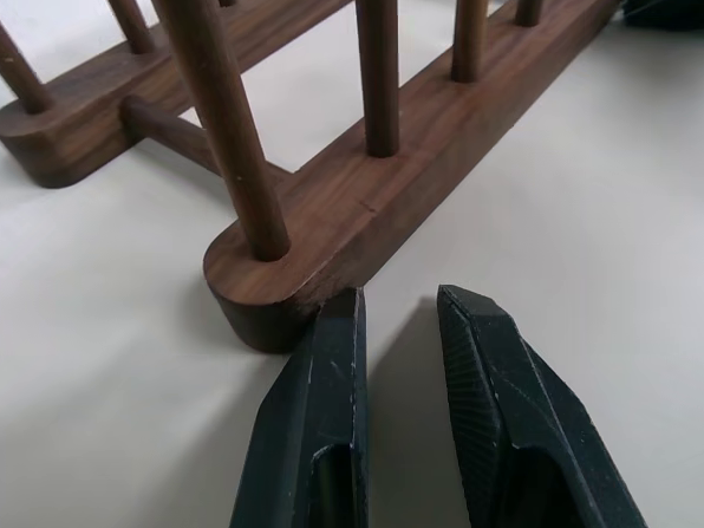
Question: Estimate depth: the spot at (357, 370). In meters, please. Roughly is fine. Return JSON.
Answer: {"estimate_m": 0.07}

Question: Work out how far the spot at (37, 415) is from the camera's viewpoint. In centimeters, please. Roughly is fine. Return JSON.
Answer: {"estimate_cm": 10}

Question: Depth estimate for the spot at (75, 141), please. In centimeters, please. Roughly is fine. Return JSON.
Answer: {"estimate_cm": 14}

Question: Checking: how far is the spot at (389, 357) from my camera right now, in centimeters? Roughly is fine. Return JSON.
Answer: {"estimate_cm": 10}

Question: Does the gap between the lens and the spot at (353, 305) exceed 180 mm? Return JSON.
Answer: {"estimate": false}

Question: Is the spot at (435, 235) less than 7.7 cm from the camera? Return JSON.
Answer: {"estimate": false}

